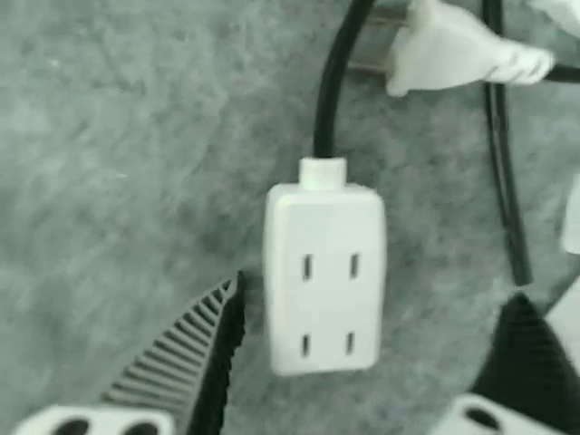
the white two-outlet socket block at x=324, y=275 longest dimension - 56 mm
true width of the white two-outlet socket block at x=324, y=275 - 31 mm
